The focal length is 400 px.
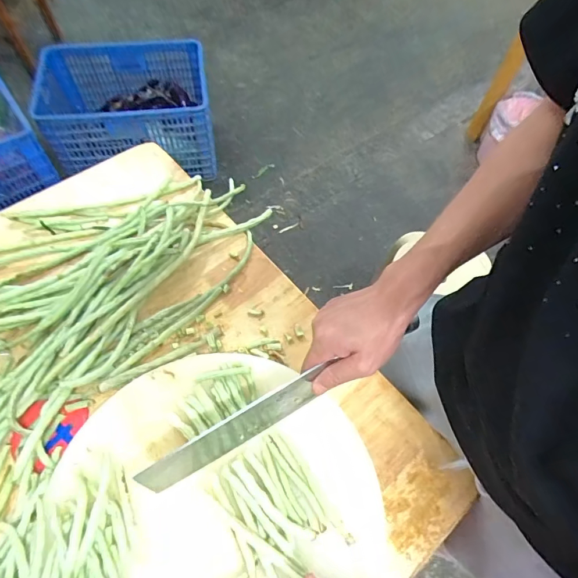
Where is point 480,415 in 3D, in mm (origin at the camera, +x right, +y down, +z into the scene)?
(182, 120, 381)

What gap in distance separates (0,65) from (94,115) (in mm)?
989

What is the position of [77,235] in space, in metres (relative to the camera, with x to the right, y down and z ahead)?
(-0.340, -0.085, 0.643)

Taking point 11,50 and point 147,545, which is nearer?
point 147,545

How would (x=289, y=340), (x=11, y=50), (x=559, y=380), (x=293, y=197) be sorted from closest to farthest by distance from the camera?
1. (x=559, y=380)
2. (x=289, y=340)
3. (x=293, y=197)
4. (x=11, y=50)

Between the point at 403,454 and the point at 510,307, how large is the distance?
0.281 m

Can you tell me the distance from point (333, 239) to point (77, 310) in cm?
115.5

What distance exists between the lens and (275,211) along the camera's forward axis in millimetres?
1640

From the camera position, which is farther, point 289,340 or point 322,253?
point 322,253

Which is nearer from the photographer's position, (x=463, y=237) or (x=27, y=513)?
(x=463, y=237)

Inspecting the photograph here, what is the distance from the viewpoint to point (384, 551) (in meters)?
0.462

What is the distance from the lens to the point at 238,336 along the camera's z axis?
1.894 feet

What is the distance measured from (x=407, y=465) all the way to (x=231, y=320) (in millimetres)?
306

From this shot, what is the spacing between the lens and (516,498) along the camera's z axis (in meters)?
0.348

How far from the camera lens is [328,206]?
1655 mm

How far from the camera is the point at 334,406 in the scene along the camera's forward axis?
0.527 metres

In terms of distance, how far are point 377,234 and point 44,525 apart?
4.496 feet

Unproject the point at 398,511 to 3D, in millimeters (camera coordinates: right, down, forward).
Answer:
(132, 269, 485)

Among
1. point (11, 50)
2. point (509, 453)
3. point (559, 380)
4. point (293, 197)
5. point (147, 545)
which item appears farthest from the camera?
point (11, 50)

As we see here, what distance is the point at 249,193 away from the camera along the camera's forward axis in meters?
1.664

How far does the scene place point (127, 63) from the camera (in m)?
1.624

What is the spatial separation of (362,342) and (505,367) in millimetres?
121

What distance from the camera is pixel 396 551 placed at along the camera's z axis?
46.4cm
